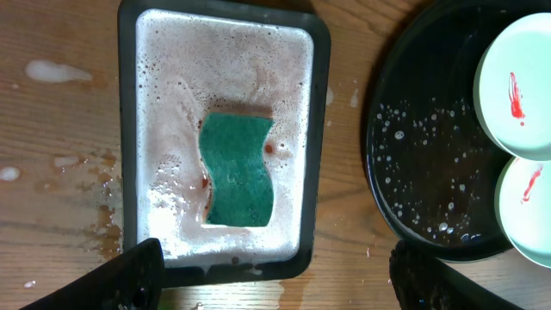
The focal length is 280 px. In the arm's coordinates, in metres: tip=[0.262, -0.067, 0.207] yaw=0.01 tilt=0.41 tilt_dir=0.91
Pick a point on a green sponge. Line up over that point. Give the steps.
Green sponge: at (232, 137)
Where the gripper would land: (227, 163)
Error right in the picture ≈ 0.005 m
Error up in the picture ≈ 0.026 m
Picture right, in the arm's axes = (cos(yaw), sin(yaw)) = (cos(0.01), sin(0.01)) = (1.000, 0.010)
Picture up, in the arm's axes = (-sin(yaw), cos(yaw)) = (-0.010, 1.000)
Move = error right × picture right + error up × picture up = 0.005 × (1.000, 0.010) + 0.026 × (-0.010, 1.000) = (0.005, 0.026) m
Target = tip + move = (0.262, -0.067) + (0.005, 0.026) = (0.267, -0.041) m
Distance to move = √(0.005² + 0.026²) = 0.026 m
Lined up to begin with (within 0.02 m)? 0.026 ≥ 0.02, so no
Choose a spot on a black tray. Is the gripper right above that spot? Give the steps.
Black tray: at (225, 274)
Where the gripper would land: (227, 163)
Error right in the picture ≈ -0.004 m
Error up in the picture ≈ -0.122 m
Picture right, in the arm's axes = (cos(yaw), sin(yaw)) = (cos(0.01), sin(0.01)) = (1.000, 0.010)
Picture up, in the arm's axes = (-sin(yaw), cos(yaw)) = (-0.010, 1.000)
Move = error right × picture right + error up × picture up = -0.004 × (1.000, 0.010) + (-0.122) × (-0.010, 1.000) = (-0.003, -0.122) m
Target = tip + move = (0.262, -0.067) + (-0.003, -0.122) = (0.259, -0.189) m
Distance to move = √((-0.003)² + (-0.122)²) = 0.122 m
Lined up (within 0.02 m)? 0.122 ≥ 0.02, so no
